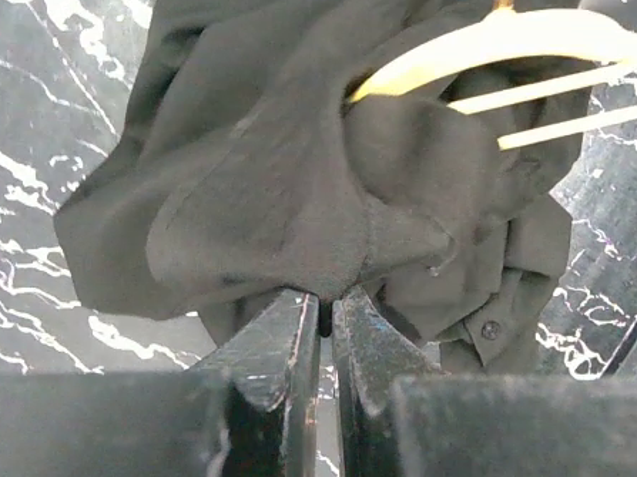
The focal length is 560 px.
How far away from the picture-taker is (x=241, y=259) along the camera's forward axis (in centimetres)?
14.4

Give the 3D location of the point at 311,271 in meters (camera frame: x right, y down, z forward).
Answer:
(-0.002, 0.008, 0.138)

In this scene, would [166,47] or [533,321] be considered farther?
[533,321]

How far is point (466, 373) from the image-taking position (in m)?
0.42

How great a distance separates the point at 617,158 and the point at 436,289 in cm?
20.0

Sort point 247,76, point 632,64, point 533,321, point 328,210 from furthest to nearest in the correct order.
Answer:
point 533,321 → point 247,76 → point 632,64 → point 328,210

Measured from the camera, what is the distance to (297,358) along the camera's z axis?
0.09 m

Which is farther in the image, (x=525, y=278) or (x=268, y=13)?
(x=525, y=278)

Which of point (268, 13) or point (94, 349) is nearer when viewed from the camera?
point (268, 13)

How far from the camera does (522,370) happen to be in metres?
0.44

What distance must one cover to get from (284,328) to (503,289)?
31.8 centimetres

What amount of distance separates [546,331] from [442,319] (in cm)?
12.8

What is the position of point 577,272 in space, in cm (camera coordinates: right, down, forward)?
(20.6, 2.7, 43.9)

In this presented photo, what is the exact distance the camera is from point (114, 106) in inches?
15.87

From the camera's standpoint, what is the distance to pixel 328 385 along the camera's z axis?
17.46 inches

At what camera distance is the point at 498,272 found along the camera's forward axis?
14.50 inches

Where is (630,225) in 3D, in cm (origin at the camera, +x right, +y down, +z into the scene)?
(24.8, -1.0, 43.5)

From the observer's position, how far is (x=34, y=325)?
16.70 inches

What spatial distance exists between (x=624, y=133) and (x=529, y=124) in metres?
0.19

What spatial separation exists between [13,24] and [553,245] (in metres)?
0.41

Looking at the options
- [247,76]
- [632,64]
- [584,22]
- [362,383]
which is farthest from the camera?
[247,76]

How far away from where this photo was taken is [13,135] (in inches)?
15.87

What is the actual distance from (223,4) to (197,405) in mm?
356
